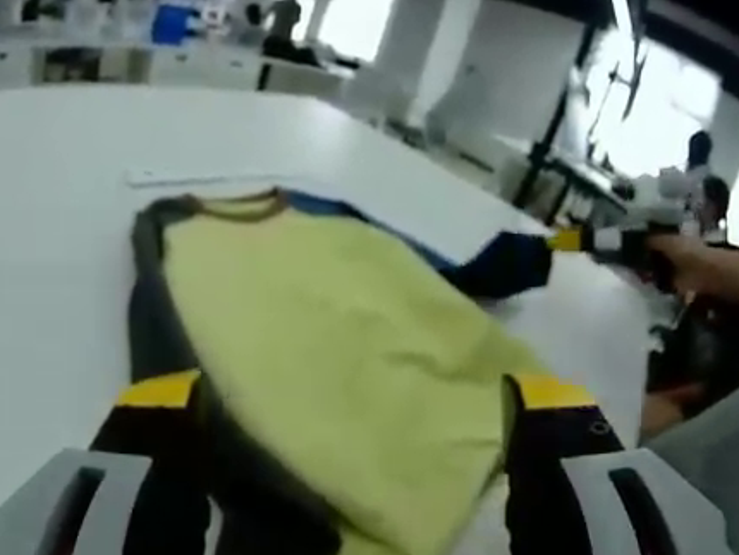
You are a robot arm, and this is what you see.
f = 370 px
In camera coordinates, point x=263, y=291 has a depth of 29 cm.
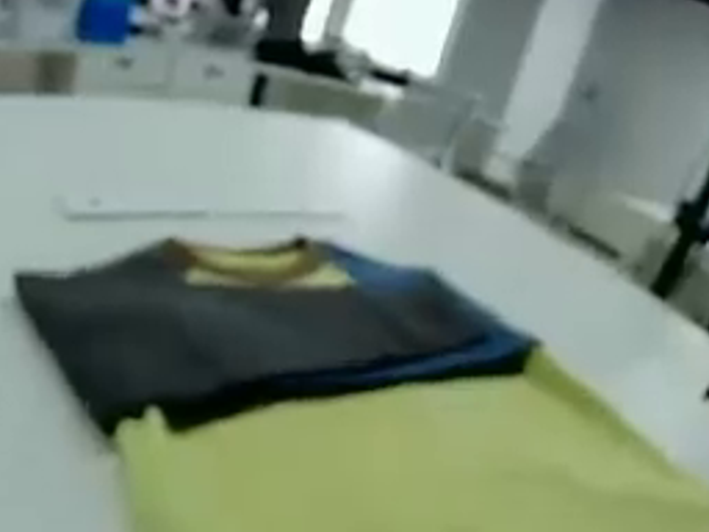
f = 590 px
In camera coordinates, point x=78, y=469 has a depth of 22 cm.
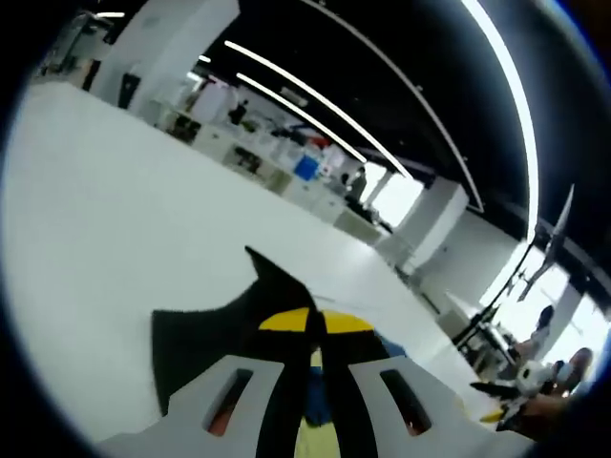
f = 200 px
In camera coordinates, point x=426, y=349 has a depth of 44 cm.
